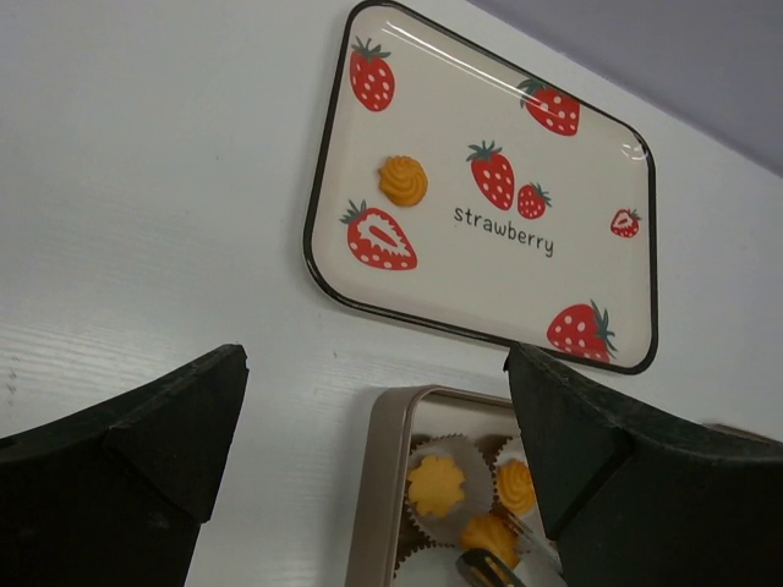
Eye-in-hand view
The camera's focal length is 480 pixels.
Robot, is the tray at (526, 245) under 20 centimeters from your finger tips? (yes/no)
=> No
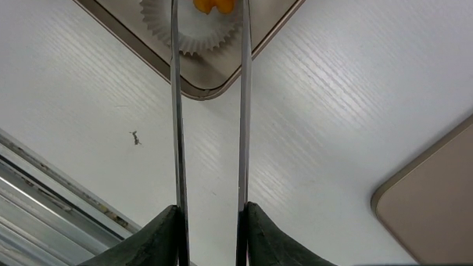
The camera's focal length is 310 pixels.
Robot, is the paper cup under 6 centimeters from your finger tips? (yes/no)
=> No
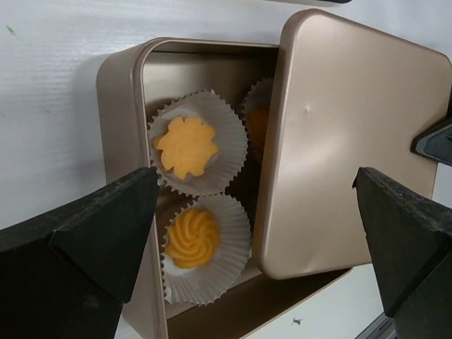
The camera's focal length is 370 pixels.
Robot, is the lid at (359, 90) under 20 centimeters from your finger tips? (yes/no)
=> Yes
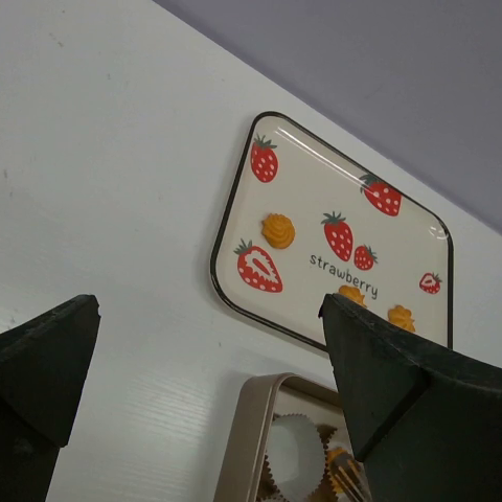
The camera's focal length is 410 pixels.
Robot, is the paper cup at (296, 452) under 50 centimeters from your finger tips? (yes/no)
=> Yes
